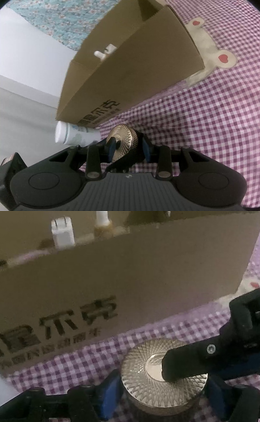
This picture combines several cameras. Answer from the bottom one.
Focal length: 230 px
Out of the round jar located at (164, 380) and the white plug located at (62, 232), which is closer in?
round jar
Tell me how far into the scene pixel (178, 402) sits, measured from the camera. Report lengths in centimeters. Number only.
12
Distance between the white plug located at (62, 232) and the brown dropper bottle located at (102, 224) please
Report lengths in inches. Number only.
4
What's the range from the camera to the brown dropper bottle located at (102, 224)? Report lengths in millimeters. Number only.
211
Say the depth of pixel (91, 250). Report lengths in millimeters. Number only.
142
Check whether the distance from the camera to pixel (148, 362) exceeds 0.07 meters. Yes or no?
Yes.
